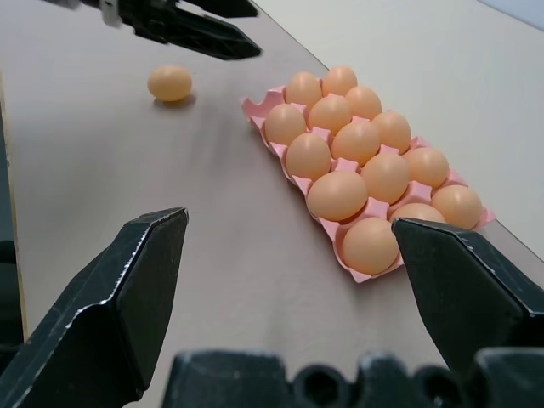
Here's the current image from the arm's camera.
[request] How much further from the camera does the loose egg at (171, 83) appear to be than the spot at pixel (351, 311)? Say it as you would aloud.
[reply] twelve centimetres
[request] How much further from the camera does the spot at pixel (311, 111) appear to be than the spot at pixel (331, 255)? Say it as you would aloud.
[reply] six centimetres
[request] distance from camera to the spot at pixel (31, 252)? Say it as you would aloud.
[reply] twenty-six centimetres
[request] Give the depth of the spot at pixel (456, 175) relative to the camera. Say it as you would aloud.
[reply] twenty-eight centimetres
[request] please estimate depth for the spot at pixel (39, 252)
Say it as you would aloud.
[reply] twenty-six centimetres
